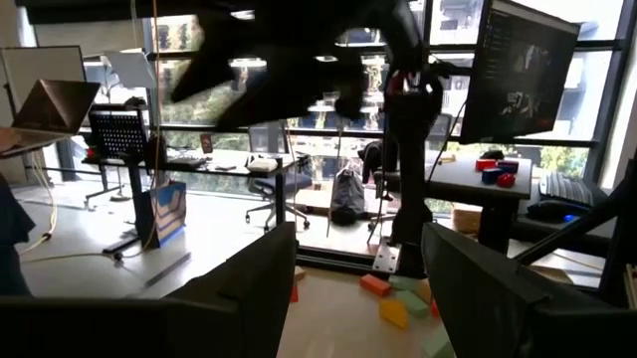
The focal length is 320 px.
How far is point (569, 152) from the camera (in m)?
3.074
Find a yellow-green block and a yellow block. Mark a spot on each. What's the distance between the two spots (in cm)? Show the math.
Yellow-green block: pixel (416, 306), depth ≈ 59.1 cm
Yellow block: pixel (392, 309), depth ≈ 58.0 cm
Difference across the image ≈ 4.7 cm
Depth difference = 59.1 - 58.0 = 1.1 cm
Total distance = √(difference across the image² + depth difference²) = √(4.7² + 1.1²) = 4.8 cm
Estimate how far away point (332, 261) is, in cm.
75.9
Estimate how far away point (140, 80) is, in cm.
347.8
